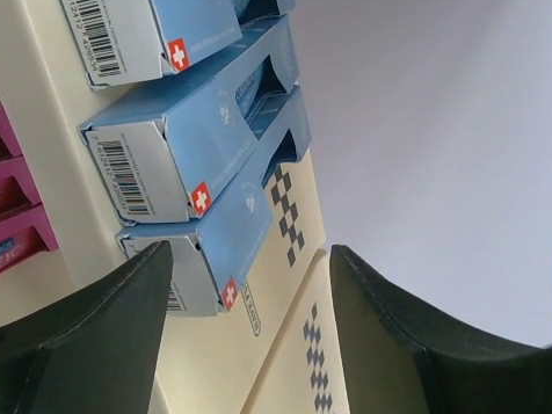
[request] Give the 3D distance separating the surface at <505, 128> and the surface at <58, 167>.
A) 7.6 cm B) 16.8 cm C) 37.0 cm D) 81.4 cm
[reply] C) 37.0 cm
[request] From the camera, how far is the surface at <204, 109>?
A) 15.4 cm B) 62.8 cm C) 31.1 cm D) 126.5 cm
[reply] A) 15.4 cm
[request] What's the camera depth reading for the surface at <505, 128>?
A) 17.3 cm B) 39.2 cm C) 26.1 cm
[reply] B) 39.2 cm
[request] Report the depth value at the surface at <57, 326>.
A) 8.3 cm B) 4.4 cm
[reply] A) 8.3 cm
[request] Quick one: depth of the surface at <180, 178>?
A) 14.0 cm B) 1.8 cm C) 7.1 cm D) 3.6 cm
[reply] A) 14.0 cm
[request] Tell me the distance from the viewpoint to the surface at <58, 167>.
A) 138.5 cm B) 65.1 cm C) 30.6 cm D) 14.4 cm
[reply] D) 14.4 cm
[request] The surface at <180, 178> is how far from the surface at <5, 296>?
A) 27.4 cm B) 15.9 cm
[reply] A) 27.4 cm
